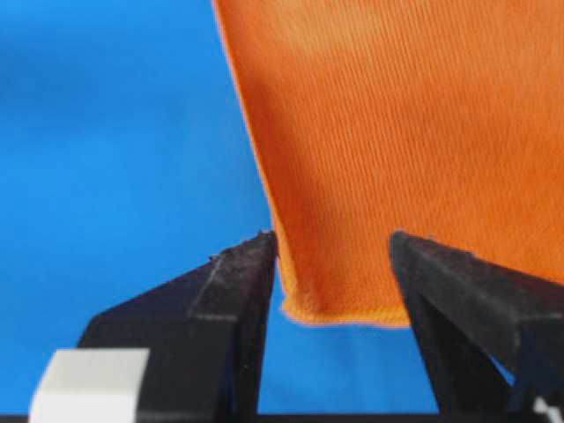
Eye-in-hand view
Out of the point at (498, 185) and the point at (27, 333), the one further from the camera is the point at (27, 333).
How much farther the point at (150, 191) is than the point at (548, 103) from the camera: 52 millimeters.
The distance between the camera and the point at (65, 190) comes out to 276 millimeters.
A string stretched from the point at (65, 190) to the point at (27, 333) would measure 71 millimeters.
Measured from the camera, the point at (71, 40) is 281 millimeters away.
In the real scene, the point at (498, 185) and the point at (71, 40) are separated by 209 millimeters, point to point.
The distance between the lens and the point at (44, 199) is 278 millimeters.
